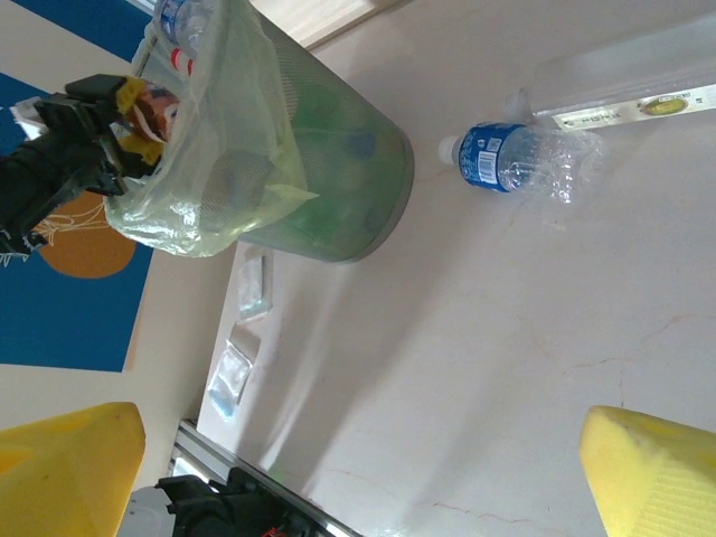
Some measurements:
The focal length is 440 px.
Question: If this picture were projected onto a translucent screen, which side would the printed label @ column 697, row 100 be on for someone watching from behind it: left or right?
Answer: Left

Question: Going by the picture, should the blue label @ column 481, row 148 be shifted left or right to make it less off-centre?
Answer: Left

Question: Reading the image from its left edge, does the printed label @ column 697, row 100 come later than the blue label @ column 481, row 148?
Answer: Yes

